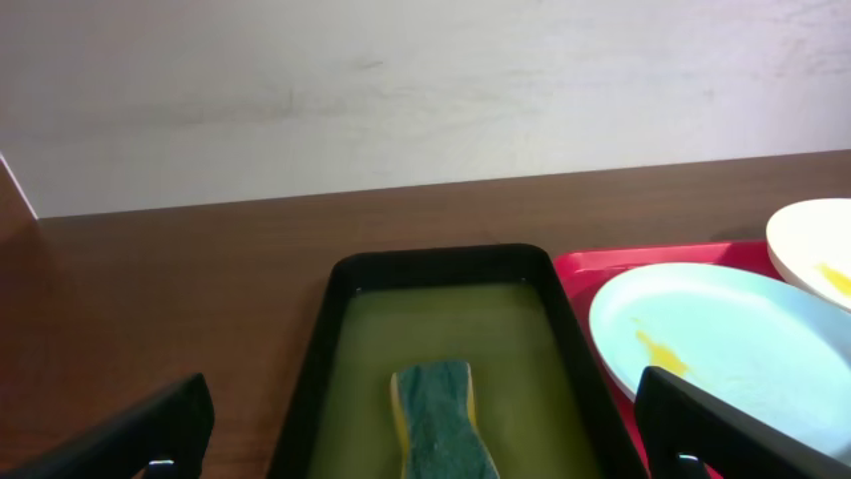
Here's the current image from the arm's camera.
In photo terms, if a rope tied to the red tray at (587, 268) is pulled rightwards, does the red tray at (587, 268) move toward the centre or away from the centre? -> Away from the centre
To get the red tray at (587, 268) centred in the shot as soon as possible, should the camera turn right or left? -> Right
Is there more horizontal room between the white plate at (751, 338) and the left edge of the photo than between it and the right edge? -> Yes
